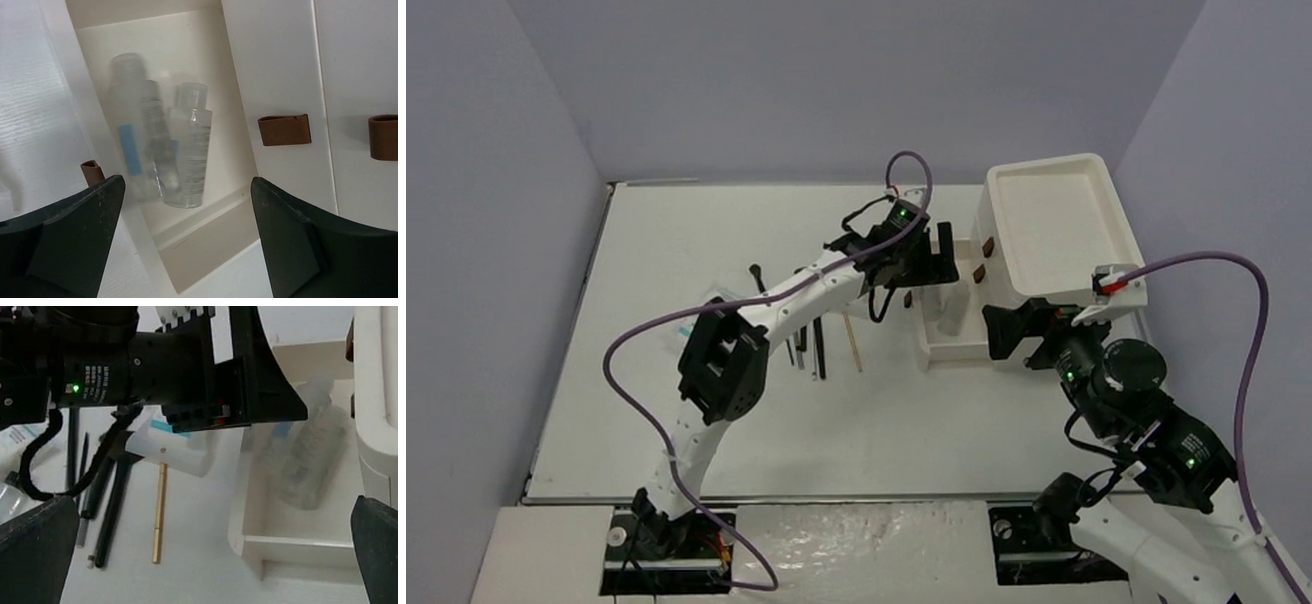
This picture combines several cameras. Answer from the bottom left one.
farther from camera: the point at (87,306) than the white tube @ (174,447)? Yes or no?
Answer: No
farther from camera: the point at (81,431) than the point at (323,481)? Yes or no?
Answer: Yes
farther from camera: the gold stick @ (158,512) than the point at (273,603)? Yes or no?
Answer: Yes
